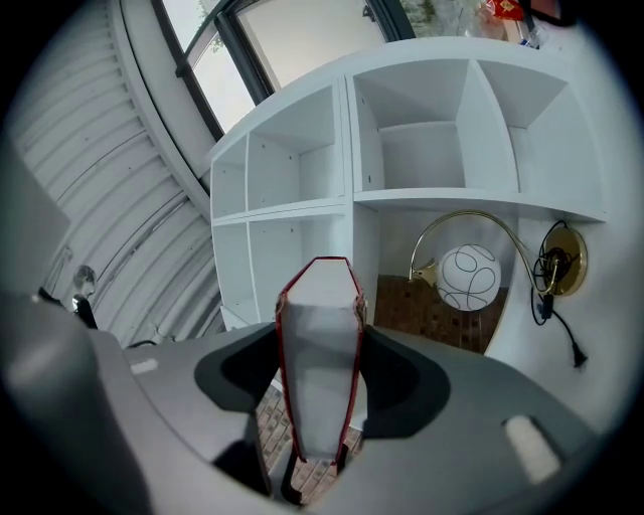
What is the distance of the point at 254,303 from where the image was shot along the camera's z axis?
705mm

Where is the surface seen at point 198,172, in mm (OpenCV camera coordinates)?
(-1099, -723, 1031)

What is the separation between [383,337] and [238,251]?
2.518 ft

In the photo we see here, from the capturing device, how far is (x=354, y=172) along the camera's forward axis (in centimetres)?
24.0

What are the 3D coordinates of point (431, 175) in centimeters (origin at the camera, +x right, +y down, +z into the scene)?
(38.0, -27.5, 43.1)

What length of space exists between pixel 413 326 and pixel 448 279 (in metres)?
0.68

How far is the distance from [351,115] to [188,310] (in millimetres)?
1547

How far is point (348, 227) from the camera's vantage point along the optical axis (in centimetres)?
26.3

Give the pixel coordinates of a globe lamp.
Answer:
(467, 278)

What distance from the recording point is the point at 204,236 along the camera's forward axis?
1.38 meters

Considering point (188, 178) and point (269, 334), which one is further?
point (188, 178)

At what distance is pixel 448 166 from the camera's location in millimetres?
389

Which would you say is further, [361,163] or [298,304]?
[361,163]

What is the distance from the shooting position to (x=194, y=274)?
4.250 feet

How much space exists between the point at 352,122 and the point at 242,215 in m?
0.40

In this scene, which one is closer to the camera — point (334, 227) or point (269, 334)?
point (269, 334)

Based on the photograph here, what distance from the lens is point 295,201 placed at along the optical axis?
58.7 cm

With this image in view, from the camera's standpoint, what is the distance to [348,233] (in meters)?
0.27
